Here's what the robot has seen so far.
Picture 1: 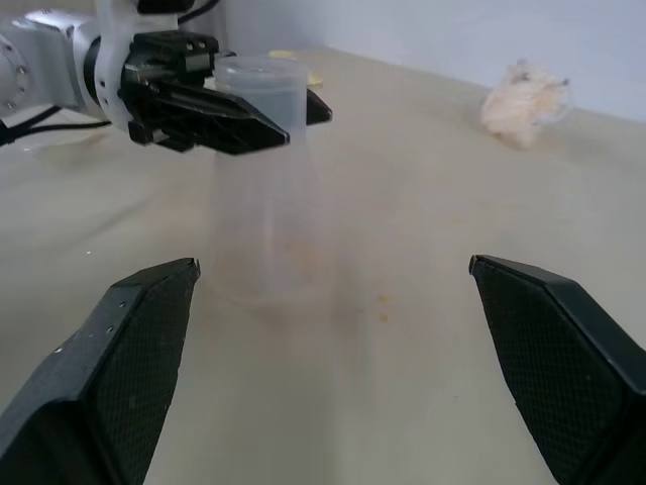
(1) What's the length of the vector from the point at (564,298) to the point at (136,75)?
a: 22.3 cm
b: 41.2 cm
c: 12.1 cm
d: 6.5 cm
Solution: a
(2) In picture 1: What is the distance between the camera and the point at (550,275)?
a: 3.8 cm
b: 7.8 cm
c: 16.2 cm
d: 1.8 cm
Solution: b
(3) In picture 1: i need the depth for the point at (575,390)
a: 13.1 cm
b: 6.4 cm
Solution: b
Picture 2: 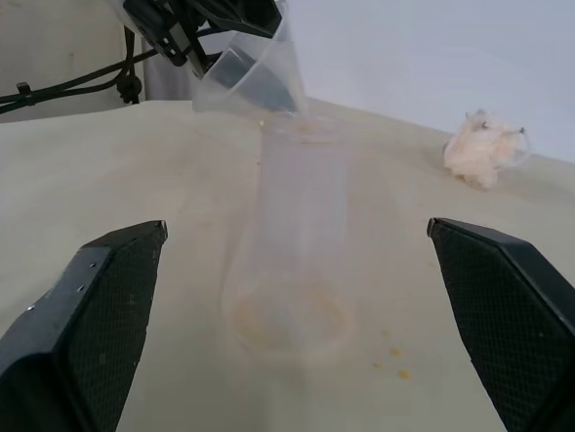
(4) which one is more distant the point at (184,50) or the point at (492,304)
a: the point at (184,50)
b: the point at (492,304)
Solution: a
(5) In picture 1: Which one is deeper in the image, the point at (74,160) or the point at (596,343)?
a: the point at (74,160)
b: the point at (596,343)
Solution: a
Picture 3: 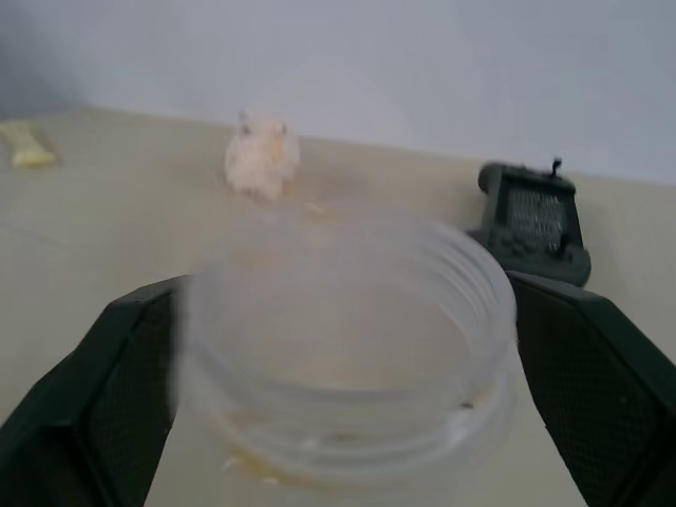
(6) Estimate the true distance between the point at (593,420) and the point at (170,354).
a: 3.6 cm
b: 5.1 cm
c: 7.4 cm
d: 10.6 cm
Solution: c
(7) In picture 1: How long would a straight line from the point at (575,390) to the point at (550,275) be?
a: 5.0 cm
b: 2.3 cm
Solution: b
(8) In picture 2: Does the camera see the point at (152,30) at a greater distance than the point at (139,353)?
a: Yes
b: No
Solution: a
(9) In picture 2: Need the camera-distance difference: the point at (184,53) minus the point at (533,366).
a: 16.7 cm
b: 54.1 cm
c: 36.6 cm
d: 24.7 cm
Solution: a
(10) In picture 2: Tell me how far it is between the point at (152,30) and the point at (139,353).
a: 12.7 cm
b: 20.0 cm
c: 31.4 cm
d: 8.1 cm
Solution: b
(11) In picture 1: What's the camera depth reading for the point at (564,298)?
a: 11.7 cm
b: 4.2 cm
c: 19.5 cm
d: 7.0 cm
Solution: d
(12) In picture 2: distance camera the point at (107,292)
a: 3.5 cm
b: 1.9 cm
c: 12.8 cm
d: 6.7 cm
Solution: d
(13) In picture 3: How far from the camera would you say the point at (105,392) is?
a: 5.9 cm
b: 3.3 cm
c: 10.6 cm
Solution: a
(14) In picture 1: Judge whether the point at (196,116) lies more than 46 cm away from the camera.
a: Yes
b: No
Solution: b
